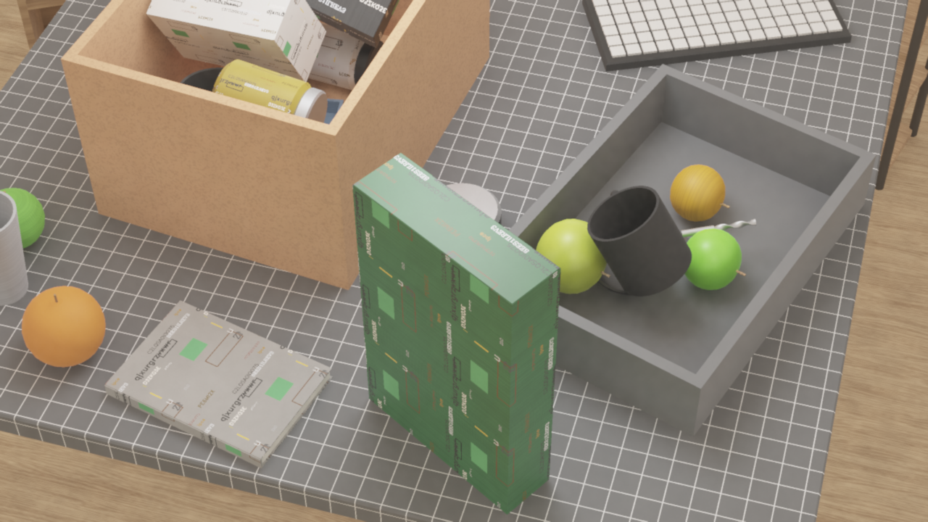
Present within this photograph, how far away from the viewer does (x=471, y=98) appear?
1915 millimetres

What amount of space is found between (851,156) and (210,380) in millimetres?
710

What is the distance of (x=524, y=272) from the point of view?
1.329 m

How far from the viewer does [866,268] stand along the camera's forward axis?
9.411 feet

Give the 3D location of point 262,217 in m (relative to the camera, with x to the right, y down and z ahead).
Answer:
(-0.206, -0.044, 1.685)

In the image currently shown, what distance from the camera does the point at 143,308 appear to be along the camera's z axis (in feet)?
5.577

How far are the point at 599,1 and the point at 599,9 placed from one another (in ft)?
0.050

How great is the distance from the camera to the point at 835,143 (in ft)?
5.749

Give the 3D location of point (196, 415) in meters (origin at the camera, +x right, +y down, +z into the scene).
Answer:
(-0.258, 0.149, 1.589)

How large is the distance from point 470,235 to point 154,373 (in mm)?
430

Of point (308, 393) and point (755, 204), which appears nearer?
point (308, 393)

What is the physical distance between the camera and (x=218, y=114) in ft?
5.239

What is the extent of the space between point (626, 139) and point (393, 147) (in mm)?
267

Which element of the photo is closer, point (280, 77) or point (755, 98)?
point (280, 77)

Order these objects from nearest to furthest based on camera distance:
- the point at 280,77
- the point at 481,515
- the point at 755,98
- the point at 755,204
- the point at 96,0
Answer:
the point at 481,515 < the point at 280,77 < the point at 755,204 < the point at 755,98 < the point at 96,0

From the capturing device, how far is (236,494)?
2556mm

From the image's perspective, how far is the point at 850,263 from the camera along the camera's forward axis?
1736mm
